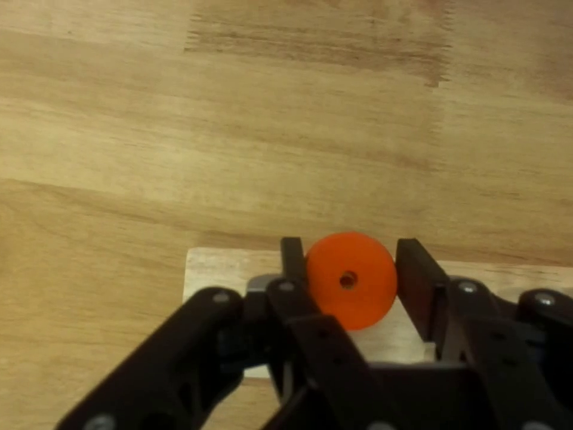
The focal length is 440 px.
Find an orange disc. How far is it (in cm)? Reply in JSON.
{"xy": [351, 267], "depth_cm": 16.7}
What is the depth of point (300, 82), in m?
0.221
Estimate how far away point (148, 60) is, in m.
0.222
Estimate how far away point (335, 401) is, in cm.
7.5
